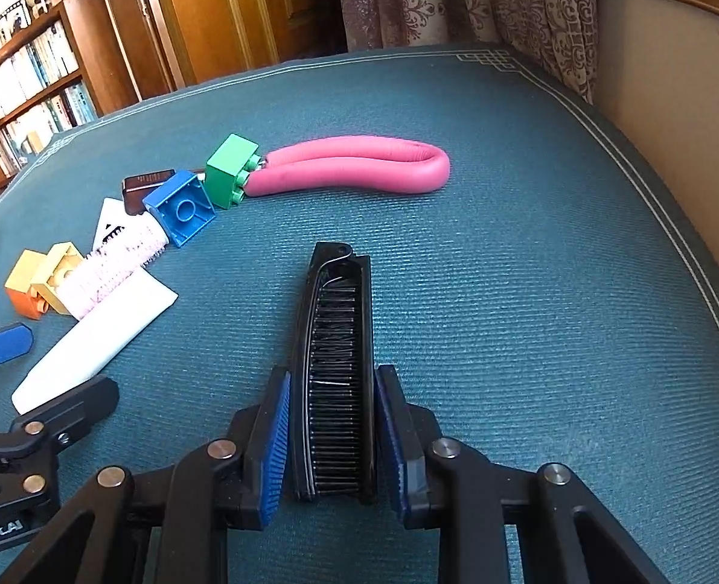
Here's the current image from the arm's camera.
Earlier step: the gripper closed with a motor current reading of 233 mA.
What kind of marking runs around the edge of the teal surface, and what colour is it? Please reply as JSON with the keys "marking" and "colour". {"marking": "thin border lines", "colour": "white"}
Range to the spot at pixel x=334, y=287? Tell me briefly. 14.1 cm.
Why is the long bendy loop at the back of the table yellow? It isn't yellow; it's pink.
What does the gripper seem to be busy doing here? It seems to be grasping a black folding comb on the table.
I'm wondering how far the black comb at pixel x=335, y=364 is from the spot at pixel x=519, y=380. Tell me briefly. Roughly 6.5 cm in a straight line.
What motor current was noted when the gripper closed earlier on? 233 mA
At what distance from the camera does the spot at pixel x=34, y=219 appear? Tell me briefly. It's 26.4 cm away.
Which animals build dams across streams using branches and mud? Beavers build dams out of branches and mud.
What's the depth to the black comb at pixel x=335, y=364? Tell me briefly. 11.9 cm or so.
